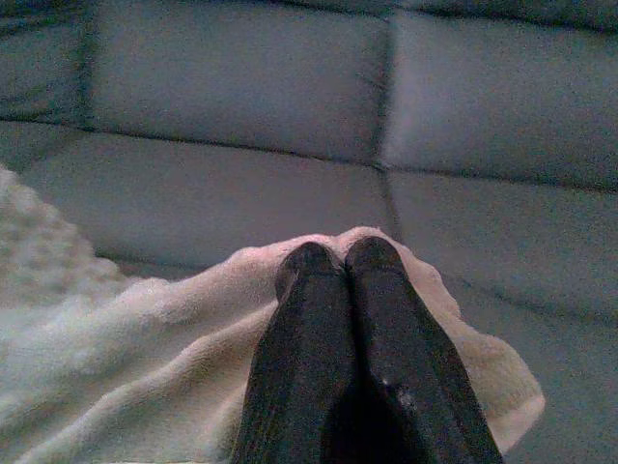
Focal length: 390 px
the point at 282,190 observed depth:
60 centimetres.
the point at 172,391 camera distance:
10 centimetres.
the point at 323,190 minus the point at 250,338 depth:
51 centimetres.
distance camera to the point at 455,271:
48 centimetres.
